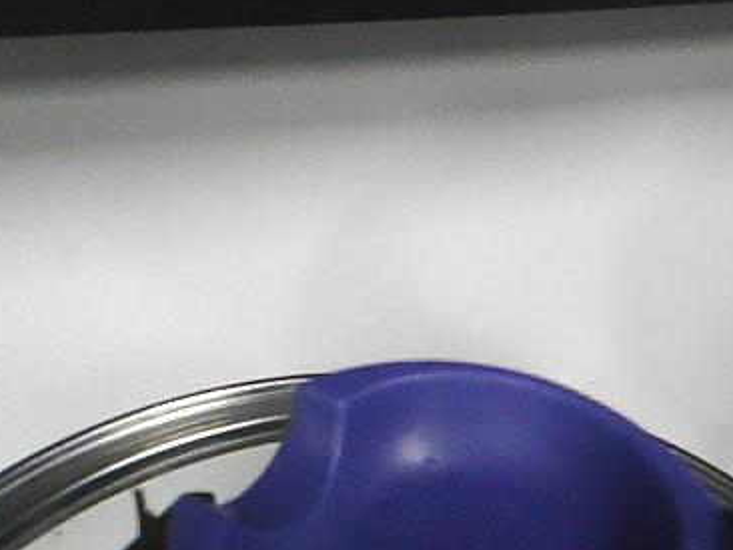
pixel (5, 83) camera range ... 27.5 cm
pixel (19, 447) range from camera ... 31.4 cm
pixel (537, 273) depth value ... 36.0 cm
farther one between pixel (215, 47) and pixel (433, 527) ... pixel (215, 47)
